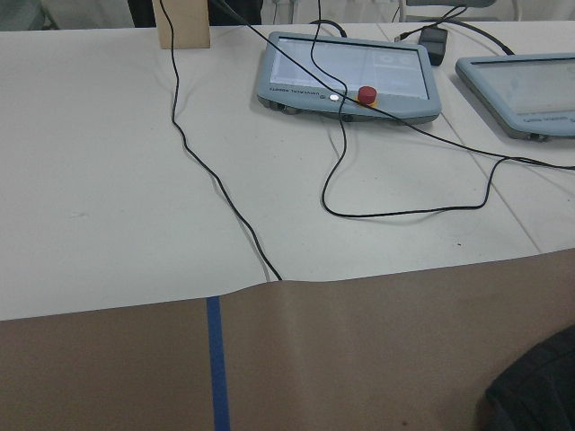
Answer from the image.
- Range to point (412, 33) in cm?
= 84.0
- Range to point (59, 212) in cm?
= 48.6
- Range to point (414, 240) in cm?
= 50.0
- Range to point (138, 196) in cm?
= 51.3
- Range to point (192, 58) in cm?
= 73.1
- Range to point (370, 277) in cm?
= 33.1
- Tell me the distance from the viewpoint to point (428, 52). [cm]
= 74.7
